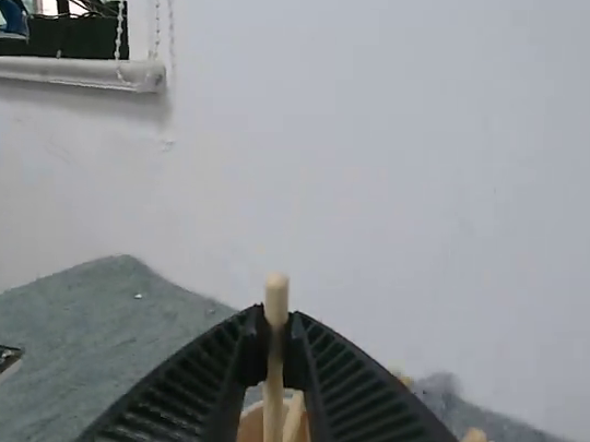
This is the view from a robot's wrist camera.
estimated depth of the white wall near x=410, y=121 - 0.423 m.
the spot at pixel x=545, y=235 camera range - 0.385 m.
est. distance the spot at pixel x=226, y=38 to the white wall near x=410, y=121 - 0.218 m.
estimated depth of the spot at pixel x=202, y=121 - 0.567 m.
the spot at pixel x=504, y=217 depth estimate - 0.401 m.
